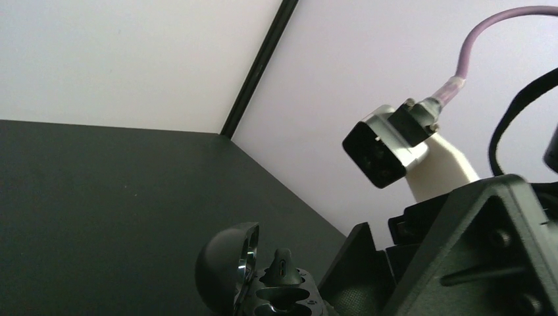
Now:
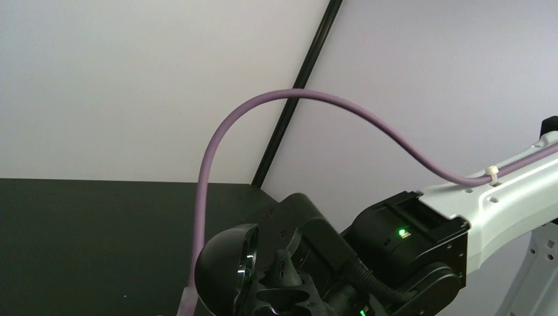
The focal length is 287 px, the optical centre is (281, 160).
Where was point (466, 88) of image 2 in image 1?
[498, 28]
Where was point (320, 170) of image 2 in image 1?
[302, 122]
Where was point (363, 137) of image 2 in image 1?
[359, 85]
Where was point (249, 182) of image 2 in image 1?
[218, 132]
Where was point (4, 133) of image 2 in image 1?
out of view
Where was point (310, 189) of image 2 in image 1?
[289, 144]
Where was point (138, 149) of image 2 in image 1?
[57, 79]
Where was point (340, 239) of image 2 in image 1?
moved
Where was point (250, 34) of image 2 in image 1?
out of view
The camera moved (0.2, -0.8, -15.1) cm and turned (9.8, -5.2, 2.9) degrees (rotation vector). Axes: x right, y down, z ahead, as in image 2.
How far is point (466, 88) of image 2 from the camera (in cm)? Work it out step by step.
In image 1: (498, 28)
Lens distortion: small
Corrected for the turn = (498, 28) rotated by (-9.8, 5.2, -2.9) degrees = (519, 65)
Parallax in x = 519 - 466 = 53 px
Pixels from centre = 519 - 281 = 238 px
Depth = (focal length * move right - pixels from centre * move ahead) / parallax = (287 * 0.2 - 238 * (-15.1)) / 53 = (57.4 - (-3593.8)) / 53 = 3651.2 / 53 = 68.9 cm
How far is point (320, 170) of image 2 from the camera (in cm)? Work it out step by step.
In image 1: (302, 122)
Lens distortion: small
Corrected for the turn = (302, 122) rotated by (-9.8, 5.2, -2.9) degrees = (327, 170)
Parallax in x = 327 - 320 = 7 px, too small to triangulate
Estimated depth ≈ 90.8 cm
